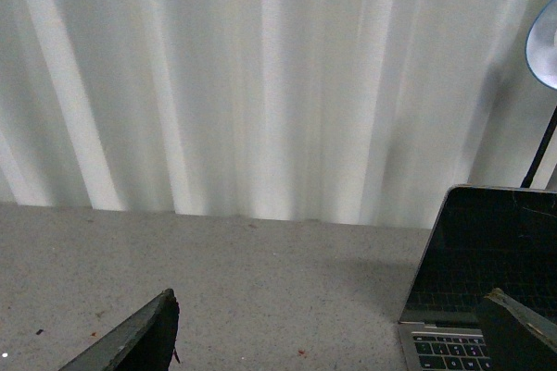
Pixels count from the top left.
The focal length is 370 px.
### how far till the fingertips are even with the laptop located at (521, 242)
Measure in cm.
About 23.0 centimetres.

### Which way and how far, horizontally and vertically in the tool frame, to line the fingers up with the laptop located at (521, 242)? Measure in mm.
Move 217 millimetres right and 128 millimetres down.

